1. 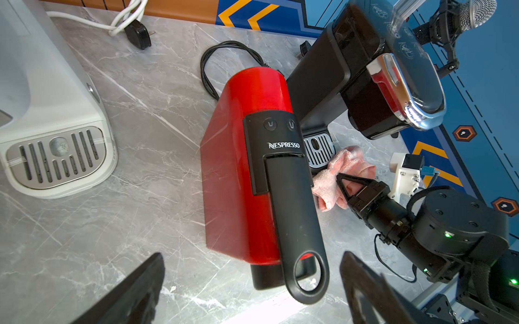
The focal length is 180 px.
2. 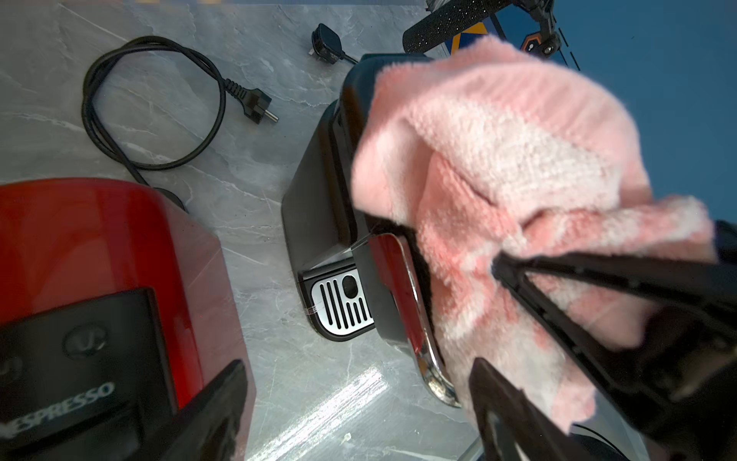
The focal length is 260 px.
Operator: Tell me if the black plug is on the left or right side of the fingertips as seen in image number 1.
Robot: Left.
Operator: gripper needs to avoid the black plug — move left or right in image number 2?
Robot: Right.
